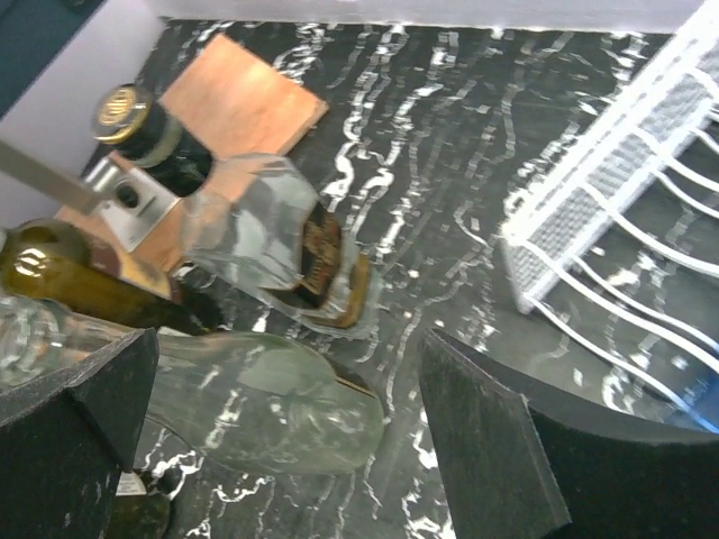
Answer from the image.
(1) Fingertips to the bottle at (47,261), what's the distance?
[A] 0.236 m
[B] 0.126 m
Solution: [A]
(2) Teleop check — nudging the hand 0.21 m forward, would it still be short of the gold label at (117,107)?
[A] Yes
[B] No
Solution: [B]
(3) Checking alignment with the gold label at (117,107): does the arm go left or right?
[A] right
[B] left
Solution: [B]
